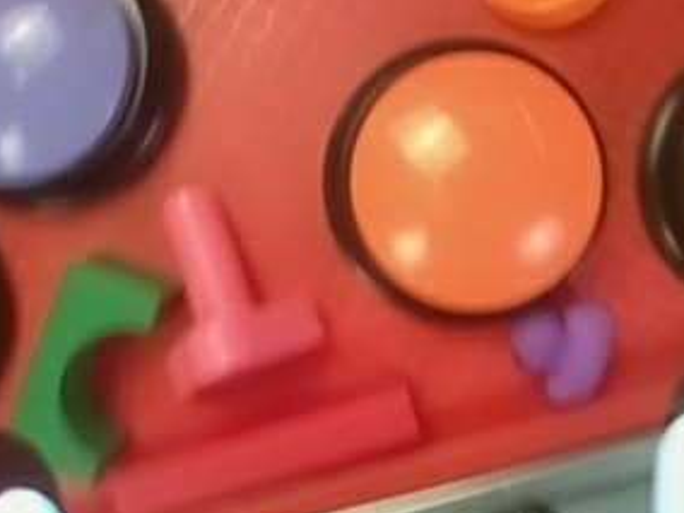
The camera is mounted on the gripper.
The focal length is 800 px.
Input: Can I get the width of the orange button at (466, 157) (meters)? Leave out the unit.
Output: 0.08
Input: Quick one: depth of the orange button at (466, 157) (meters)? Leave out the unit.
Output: 0.22
